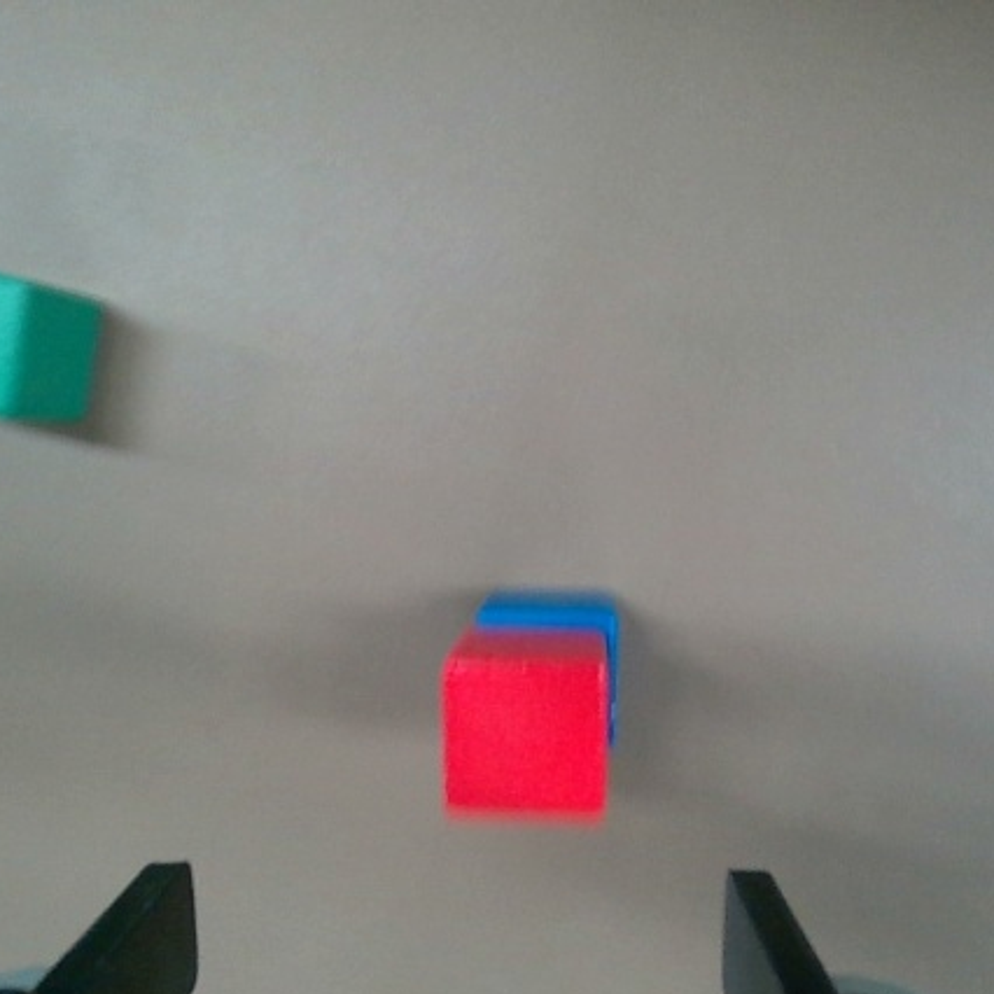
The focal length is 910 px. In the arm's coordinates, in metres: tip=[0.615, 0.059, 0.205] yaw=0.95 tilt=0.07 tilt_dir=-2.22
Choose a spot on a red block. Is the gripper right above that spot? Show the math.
Red block: pixel (526, 694)
Where the gripper would land: (514, 728)
Gap right in the picture ≈ 0.003 m
Gap up in the picture ≈ 0.011 m
Picture right, in the arm's axes = (cos(yaw), sin(yaw)) = (cos(0.95), sin(0.95)) = (0.582, 0.813)
Picture up, in the arm's axes = (-sin(yaw), cos(yaw)) = (-0.813, 0.582)
Move = gap right · picture right + gap up · picture up = 0.003 · (0.582, 0.813) + 0.011 · (-0.813, 0.582) = (-0.007, 0.009) m
Target = tip + move = (0.615, 0.059) + (-0.007, 0.009) = (0.608, 0.068) m
Length of the move = √((-0.007)² + 0.009²) = 0.011 m
Lined up (within 0.02 m)? 0.011 < 0.02, so yes
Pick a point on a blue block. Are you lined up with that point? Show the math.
Blue block: pixel (530, 607)
Where the gripper would land: (514, 728)
Gap right in the picture ≈ 0.001 m
Gap up in the picture ≈ 0.024 m
Picture right, in the arm's axes = (cos(yaw), sin(yaw)) = (cos(0.95), sin(0.95)) = (0.582, 0.813)
Picture up, in the arm's axes = (-sin(yaw), cos(yaw)) = (-0.813, 0.582)
Move = gap right · picture right + gap up · picture up = 0.001 · (0.582, 0.813) + 0.024 · (-0.813, 0.582) = (-0.019, 0.015) m
Target = tip + move = (0.615, 0.059) + (-0.019, 0.015) = (0.596, 0.074) m
Length of the move = √((-0.019)² + 0.015²) = 0.024 m
Lined up (within 0.02 m)? 0.024 ≥ 0.02, so no
